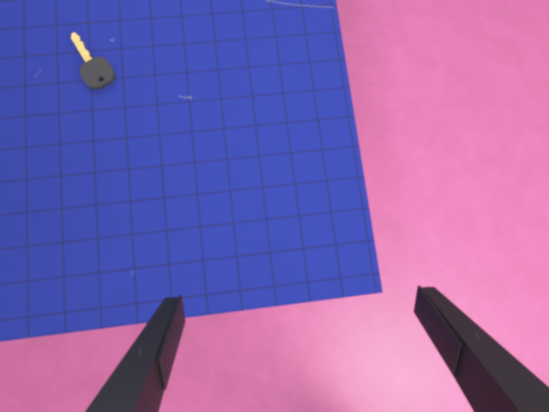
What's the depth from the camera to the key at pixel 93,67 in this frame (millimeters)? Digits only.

262

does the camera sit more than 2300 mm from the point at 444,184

no

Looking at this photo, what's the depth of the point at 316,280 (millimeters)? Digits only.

249

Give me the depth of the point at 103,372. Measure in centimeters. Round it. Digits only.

87

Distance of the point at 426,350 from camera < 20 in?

no

